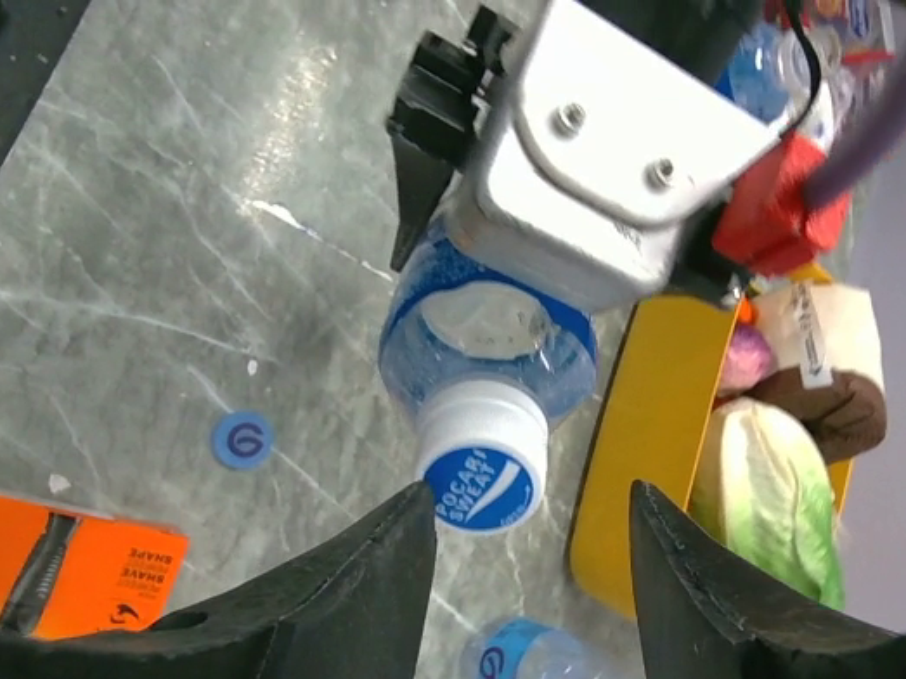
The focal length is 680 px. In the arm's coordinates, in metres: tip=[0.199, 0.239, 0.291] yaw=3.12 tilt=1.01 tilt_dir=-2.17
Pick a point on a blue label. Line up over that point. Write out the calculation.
Blue label: at (480, 485)
Going straight down, the gripper lands at: (529, 496)
Error right in the picture ≈ -0.010 m
Error up in the picture ≈ 0.004 m
Picture right, in the arm's axes = (cos(yaw), sin(yaw)) = (cos(3.12), sin(3.12)) = (-1.000, 0.022)
Picture up, in the arm's axes = (-sin(yaw), cos(yaw)) = (-0.022, -1.000)
Move = error right × picture right + error up × picture up = -0.010 × (-1.000, 0.022) + 0.004 × (-0.022, -1.000) = (0.010, -0.004) m
New position = tip + move = (0.199, 0.239) + (0.010, -0.004) = (0.209, 0.235) m
Distance to move = √(0.010² + (-0.004)²) = 0.011 m
Lined up to begin with (within 0.02 m)? 0.011 < 0.02, so yes
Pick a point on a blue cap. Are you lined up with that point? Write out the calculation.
Blue cap: at (241, 433)
Going straight down, the gripper lands at: (529, 496)
Error right in the picture ≈ 0.017 m, after correcting for the viewing angle (in raw pixels, the point is left of the landing spot)
Error up in the picture ≈ -0.013 m, after correcting for the viewing angle (in raw pixels, the point is above the landing spot)
Picture right, in the arm's axes = (cos(yaw), sin(yaw)) = (cos(3.12), sin(3.12)) = (-1.000, 0.022)
Picture up, in the arm's axes = (-sin(yaw), cos(yaw)) = (-0.022, -1.000)
Move = error right × picture right + error up × picture up = 0.017 × (-1.000, 0.022) + (-0.013) × (-0.022, -1.000) = (-0.017, 0.013) m
New position = tip + move = (0.199, 0.239) + (-0.017, 0.013) = (0.182, 0.252) m
Distance to move = √((-0.017)² + 0.013²) = 0.021 m
Lined up (within 0.02 m)? 0.021 ≥ 0.02, so no
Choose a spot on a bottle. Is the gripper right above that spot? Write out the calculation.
Bottle: at (530, 671)
Going straight down, the gripper lands at: (529, 496)
Error right in the picture ≈ 0.168 m
Error up in the picture ≈ -0.169 m
Picture right, in the arm's axes = (cos(yaw), sin(yaw)) = (cos(3.12), sin(3.12)) = (-1.000, 0.022)
Picture up, in the arm's axes = (-sin(yaw), cos(yaw)) = (-0.022, -1.000)
Move = error right × picture right + error up × picture up = 0.168 × (-1.000, 0.022) + (-0.169) × (-0.022, -1.000) = (-0.164, 0.173) m
New position = tip + move = (0.199, 0.239) + (-0.164, 0.173) = (0.035, 0.412) m
Distance to move = √((-0.164)² + 0.173²) = 0.238 m
Lined up (within 0.02 m)? 0.238 ≥ 0.02, so no
